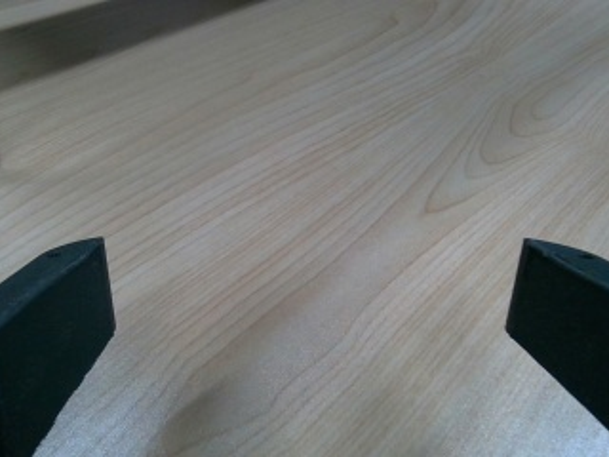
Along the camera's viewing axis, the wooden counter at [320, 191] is 8.1 inches out.
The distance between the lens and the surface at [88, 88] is 9.9 inches.
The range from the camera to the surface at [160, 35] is 12.1 inches.
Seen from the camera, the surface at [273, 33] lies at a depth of 12.5 inches.
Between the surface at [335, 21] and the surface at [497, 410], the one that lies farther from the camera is the surface at [335, 21].
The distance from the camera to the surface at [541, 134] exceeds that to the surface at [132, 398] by 4.7 inches.
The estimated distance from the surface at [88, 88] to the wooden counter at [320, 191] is 6.6 inches.
